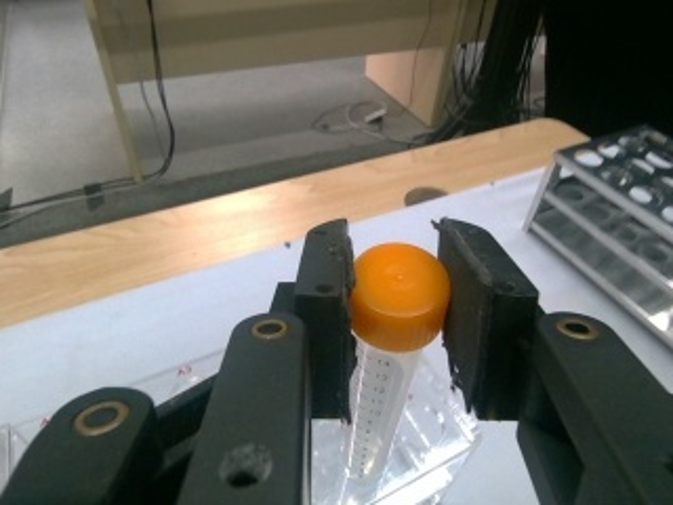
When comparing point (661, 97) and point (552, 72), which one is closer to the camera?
point (661, 97)

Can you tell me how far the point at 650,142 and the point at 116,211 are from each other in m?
1.390

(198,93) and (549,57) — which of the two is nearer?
(549,57)

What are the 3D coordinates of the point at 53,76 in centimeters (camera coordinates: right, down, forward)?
(-126.2, -78.4, 205.3)

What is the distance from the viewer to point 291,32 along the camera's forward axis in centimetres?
137.1

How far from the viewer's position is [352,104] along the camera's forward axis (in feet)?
6.528

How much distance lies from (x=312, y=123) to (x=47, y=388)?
67.47 inches

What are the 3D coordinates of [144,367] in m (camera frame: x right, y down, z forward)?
(-0.109, 0.065, 0.261)

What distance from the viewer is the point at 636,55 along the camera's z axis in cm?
101.4

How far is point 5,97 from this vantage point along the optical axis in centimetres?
188.7

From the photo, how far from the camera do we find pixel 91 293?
1.056 ft

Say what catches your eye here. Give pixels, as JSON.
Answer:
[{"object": "small clear plastic rack", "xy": [406, 447]}, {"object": "orange-capped clear tube", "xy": [396, 316]}]

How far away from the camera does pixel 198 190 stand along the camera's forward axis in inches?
58.49

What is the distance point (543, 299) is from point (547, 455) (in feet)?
0.874

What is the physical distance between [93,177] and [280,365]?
167.9 centimetres

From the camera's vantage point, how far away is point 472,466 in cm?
22.8

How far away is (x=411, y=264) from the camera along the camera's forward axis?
9.6 centimetres

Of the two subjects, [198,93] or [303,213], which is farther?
[198,93]
